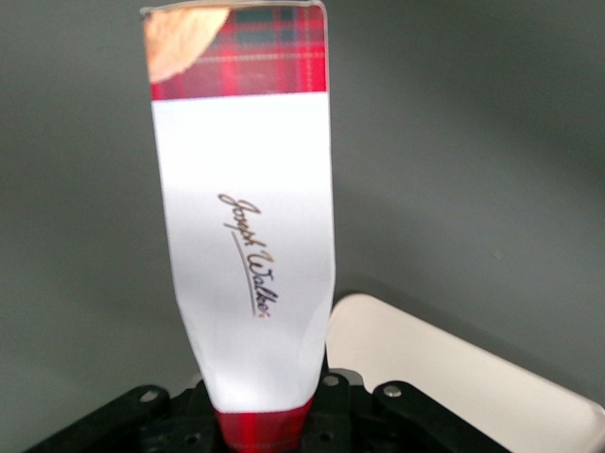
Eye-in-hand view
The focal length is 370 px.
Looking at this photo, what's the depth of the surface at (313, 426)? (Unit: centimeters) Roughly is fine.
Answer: 9 centimeters, roughly.
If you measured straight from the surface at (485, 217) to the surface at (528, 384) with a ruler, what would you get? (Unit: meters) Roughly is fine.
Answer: That's roughly 0.21 meters.
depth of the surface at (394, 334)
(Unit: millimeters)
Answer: The surface at (394, 334) sits about 422 millimeters away.
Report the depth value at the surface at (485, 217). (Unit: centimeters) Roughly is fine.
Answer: Close to 39 centimeters.
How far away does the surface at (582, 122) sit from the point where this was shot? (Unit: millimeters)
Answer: Estimated at 365 millimeters.
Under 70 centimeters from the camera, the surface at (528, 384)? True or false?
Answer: true
